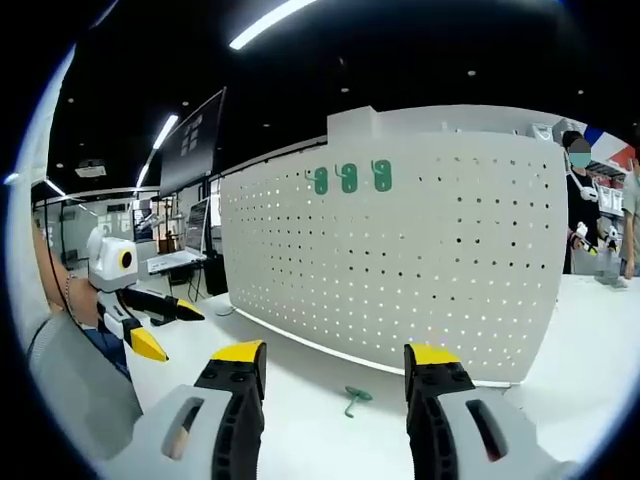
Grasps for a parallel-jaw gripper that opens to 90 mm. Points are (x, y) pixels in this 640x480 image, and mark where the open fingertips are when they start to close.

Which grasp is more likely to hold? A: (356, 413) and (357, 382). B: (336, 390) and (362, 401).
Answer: A

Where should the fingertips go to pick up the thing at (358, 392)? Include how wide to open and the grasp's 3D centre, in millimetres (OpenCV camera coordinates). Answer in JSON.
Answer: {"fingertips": [[355, 383], [362, 410]], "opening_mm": 60, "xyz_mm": [40, 222, 253]}

